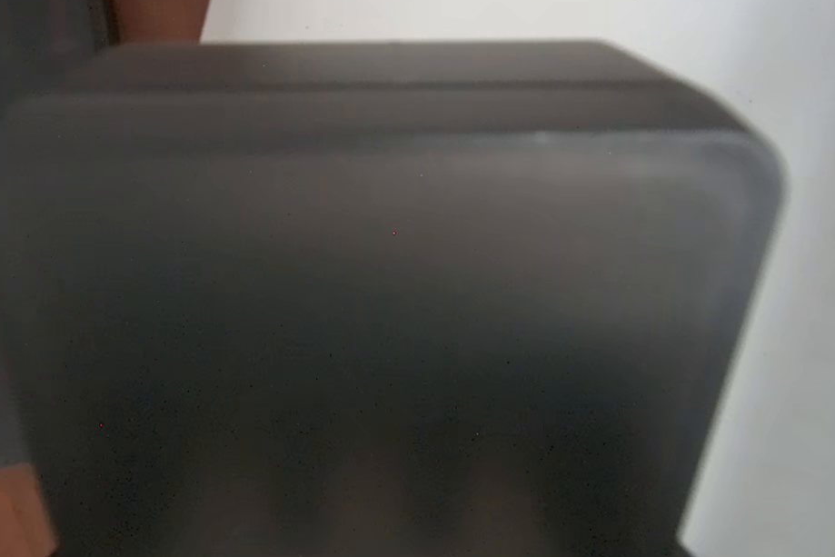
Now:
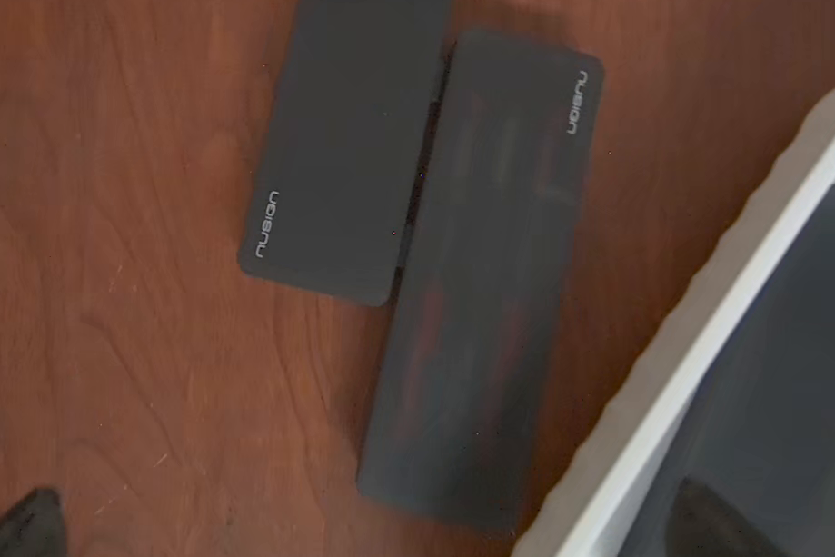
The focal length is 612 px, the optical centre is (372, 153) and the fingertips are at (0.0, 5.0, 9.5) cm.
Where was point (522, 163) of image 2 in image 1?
[26, 25]
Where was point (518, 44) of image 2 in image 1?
out of view
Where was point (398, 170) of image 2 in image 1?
out of view
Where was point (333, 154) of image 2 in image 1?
out of view
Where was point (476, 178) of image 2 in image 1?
out of view
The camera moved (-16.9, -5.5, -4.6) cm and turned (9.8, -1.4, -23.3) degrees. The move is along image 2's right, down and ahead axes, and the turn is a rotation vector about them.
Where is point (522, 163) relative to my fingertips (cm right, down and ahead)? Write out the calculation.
Same point in image 1: (26, 25)
Lens distortion: small
Corrected for the turn = (26, 25) rotated by (-9.8, 1.4, 23.3) degrees = (112, 13)
Parallax in x = 112 − 522 = -410 px
Pixels from centre = 112 − 372 = -260 px
Depth = (focal length × move right − pixels from centre × move ahead) / parallax = (612 × (-16.9) − (-260) × (-4.6)) / (-410) = (-10342.8 − 1196) / (-410) = -11538.8 / (-410) = 28.1 cm
Right of the camera = (x − centre x) × depth / focal length = (522 − 372) × 28.1 / 612 = 6.9 cm
Down from the camera = (y − centre y) × depth / focal length = (163 − 153) × 28.1 / 612 = 0.5 cm
Offset = (right, down, depth) − fingertips = (6.9, 0.5, 28.1) − (0.0, 5.0, 9.5) = (6.9, -4.5, 18.6) cm
Between the fingers? no
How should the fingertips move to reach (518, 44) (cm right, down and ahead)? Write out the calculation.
Same point in image 1: out of view, so can't triangulate
Depth by eye ≈ 27.9 cm
Right of the camera ≈ 6.7 cm
Down from the camera ≈ -4.7 cm
Offset = (right, down, depth) − fingertips = (6.7, -4.7, 27.9) − (0.0, 5.0, 9.5) = (6.7, -9.7, 18.4) cm
Between the fingers? no
